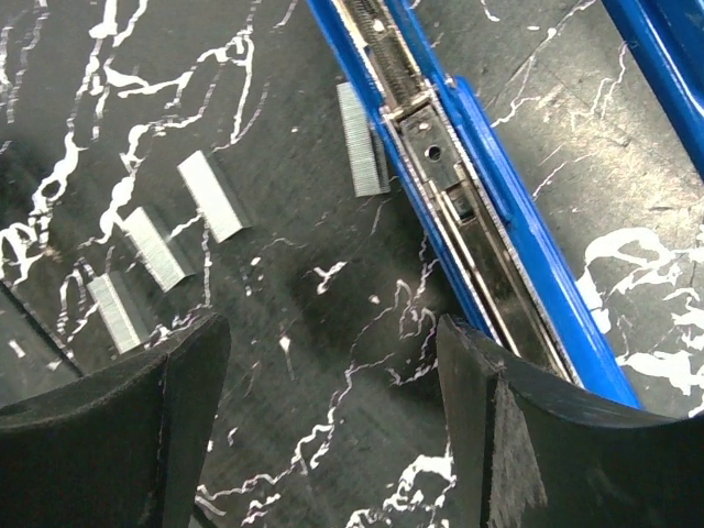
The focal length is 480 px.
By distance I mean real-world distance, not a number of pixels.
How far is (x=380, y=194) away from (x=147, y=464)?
0.109 meters

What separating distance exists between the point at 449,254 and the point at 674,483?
9.7 cm

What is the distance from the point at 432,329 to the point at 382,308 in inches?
0.77

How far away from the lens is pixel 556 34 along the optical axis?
0.456 feet

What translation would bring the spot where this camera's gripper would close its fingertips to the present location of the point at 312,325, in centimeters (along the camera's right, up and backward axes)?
(-0.8, -0.4, -3.5)

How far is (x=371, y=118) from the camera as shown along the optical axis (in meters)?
0.140

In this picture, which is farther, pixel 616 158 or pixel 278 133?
pixel 278 133

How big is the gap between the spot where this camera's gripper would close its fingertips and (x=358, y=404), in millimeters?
50

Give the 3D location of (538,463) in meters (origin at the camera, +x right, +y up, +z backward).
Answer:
(0.027, -0.029, -0.069)

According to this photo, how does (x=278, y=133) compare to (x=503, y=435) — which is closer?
(x=503, y=435)

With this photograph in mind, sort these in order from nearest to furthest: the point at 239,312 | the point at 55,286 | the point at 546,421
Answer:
the point at 546,421, the point at 239,312, the point at 55,286

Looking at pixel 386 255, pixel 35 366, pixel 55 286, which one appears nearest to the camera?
pixel 386 255

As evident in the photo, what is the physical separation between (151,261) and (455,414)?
0.456ft

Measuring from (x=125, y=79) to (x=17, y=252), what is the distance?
11.0cm

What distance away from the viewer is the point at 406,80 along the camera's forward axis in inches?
5.22

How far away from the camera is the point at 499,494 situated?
0.087 m

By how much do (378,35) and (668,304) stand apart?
11.6 cm

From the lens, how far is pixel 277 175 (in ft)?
0.586

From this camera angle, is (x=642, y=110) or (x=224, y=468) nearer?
(x=642, y=110)

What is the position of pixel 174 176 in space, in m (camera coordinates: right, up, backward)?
(-0.073, 0.036, -0.196)

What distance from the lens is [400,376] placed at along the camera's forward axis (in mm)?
175

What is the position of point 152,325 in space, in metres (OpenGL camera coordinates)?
(-0.089, -0.027, -0.213)

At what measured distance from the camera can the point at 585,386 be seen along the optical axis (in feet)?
0.431

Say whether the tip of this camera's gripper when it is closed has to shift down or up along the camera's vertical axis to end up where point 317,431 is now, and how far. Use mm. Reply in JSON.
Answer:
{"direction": "down", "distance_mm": 49}

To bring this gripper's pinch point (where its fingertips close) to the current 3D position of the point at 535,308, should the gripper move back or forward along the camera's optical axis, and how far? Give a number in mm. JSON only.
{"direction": "back", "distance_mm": 22}

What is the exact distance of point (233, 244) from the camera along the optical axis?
0.191 meters

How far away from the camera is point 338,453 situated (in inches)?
7.49
